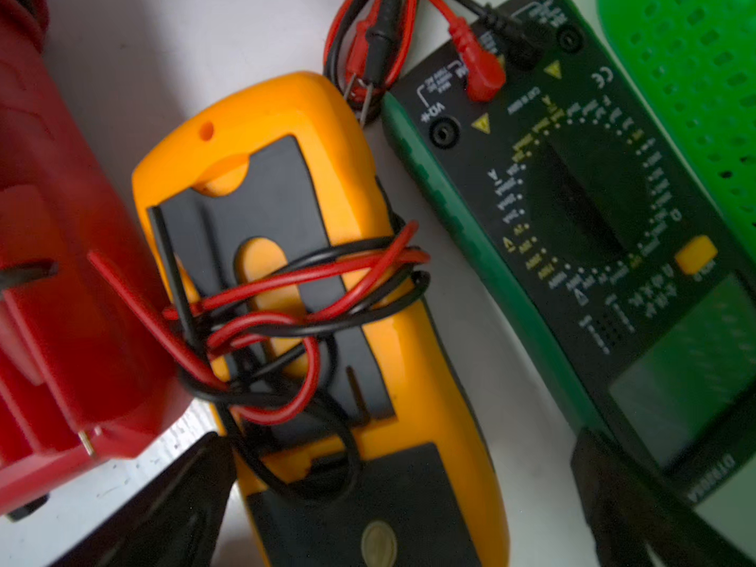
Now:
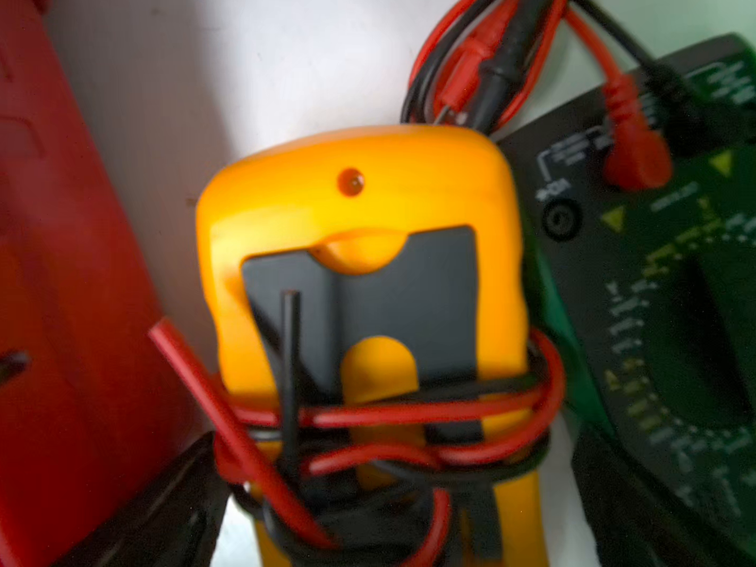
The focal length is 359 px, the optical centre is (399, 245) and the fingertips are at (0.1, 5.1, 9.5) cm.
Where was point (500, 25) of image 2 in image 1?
[377, 4]
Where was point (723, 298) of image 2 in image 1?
[578, 166]
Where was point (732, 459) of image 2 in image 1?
[617, 288]
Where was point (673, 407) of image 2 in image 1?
[561, 256]
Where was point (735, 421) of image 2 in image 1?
[612, 258]
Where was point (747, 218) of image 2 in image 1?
[583, 105]
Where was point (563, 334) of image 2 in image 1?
[462, 218]
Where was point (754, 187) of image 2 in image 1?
[582, 83]
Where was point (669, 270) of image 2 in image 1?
[532, 153]
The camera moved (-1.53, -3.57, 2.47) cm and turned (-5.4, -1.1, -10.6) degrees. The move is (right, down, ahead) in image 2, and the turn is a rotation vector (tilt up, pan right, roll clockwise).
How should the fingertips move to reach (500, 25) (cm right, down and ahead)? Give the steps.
Match in image 1: (377, 4)
Lens distortion: small, but non-square pixels can throw off triangulation
Estimated depth ≈ 9.3 cm
Right of the camera ≈ 2.6 cm
Down from the camera ≈ -5.3 cm
From the fingertips = (right, down, depth) − fingertips = (2.6, -5.3, 9.3) − (0.1, 5.1, 9.5) = (2.5, -10.4, -0.2) cm
If I closed now, would that point be between the fingertips? no
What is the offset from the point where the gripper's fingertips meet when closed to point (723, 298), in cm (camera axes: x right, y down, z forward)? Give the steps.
Match in image 1: (578, 166)
Lens distortion: small, but non-square pixels can throw off triangulation
Estimated depth ≈ 8.8 cm
Right of the camera = (x − centre x) × depth ÷ focal length = (723 − 399) × 8.8 ÷ 359 = 7.9 cm
Down from the camera = (y − centre y) × depth ÷ focal length = (298 − 245) × 8.8 ÷ 359 = 1.3 cm
From the fingertips = (right, down, depth) − fingertips = (7.9, 1.3, 8.8) − (0.1, 5.1, 9.5) = (7.8, -3.8, -0.7) cm
If I closed now, would that point be between the fingertips? no
